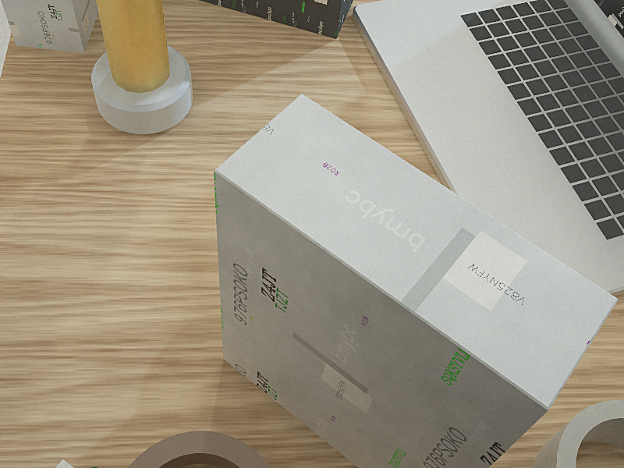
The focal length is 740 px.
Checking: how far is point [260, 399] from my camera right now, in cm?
Approx. 50.2 cm.

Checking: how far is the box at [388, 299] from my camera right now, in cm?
Approx. 30.8 cm.

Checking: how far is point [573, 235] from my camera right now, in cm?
Approx. 58.1 cm.

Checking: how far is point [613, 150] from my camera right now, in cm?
Approx. 63.2 cm.

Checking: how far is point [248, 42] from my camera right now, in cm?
Approx. 68.3 cm.

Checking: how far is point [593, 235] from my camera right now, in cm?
Approx. 58.3 cm.

